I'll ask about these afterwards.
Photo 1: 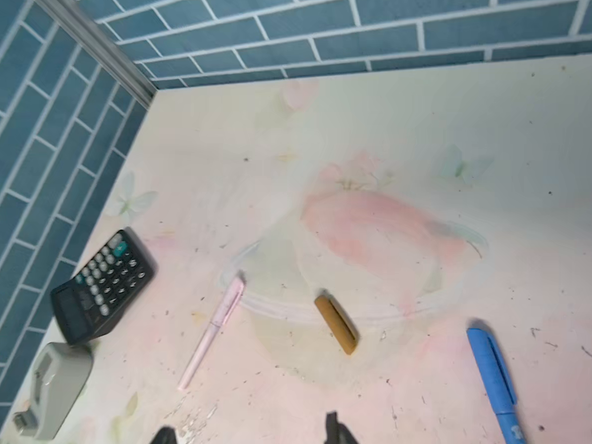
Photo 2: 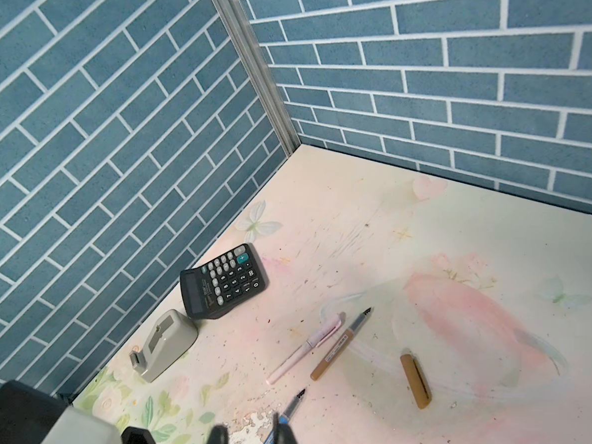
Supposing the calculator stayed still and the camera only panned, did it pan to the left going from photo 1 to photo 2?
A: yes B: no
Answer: A: yes
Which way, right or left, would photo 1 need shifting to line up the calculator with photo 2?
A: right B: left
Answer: A: right
